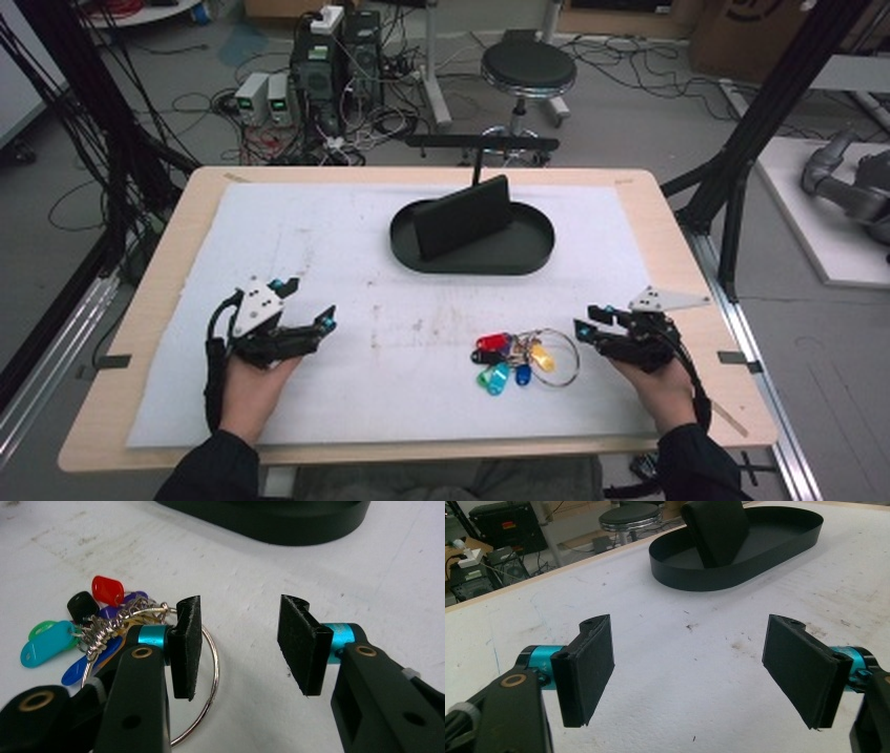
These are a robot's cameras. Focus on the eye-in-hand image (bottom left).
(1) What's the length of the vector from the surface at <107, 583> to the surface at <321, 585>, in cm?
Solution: Approximately 17.3 centimetres.
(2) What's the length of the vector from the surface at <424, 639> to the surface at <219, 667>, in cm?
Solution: Approximately 13.4 centimetres.
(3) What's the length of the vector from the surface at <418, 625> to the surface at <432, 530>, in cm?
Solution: Approximately 12.2 centimetres.
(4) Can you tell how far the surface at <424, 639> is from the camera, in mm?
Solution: 147 millimetres.
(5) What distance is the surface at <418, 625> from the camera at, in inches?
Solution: About 6.0 inches.
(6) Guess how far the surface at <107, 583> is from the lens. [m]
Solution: Somewhere near 0.184 metres.
